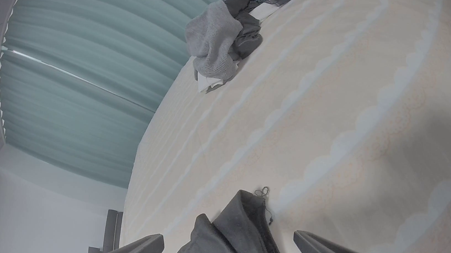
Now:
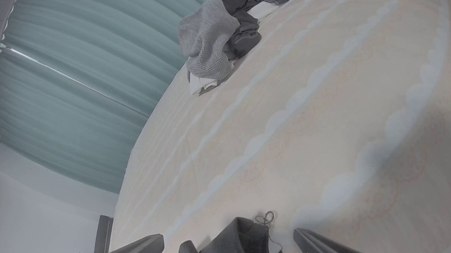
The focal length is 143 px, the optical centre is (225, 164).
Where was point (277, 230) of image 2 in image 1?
[270, 201]
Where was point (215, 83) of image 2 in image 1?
[221, 82]
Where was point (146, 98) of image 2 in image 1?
[151, 93]
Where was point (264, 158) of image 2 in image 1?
[263, 146]
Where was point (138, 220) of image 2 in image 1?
[151, 208]
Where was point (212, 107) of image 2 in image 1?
[219, 105]
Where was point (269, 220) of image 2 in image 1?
[265, 193]
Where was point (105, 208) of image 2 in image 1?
[114, 202]
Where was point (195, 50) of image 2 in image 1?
[203, 53]
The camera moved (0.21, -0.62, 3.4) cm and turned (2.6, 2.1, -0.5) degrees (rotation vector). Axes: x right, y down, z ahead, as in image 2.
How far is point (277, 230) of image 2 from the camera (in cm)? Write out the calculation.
Same point in image 1: (270, 201)
Lens distortion: too large to triangulate
Depth by eye: about 8.8 cm
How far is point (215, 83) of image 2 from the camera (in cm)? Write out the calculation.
Same point in image 1: (221, 82)
Lens distortion: too large to triangulate
Depth by eye: about 24.1 cm
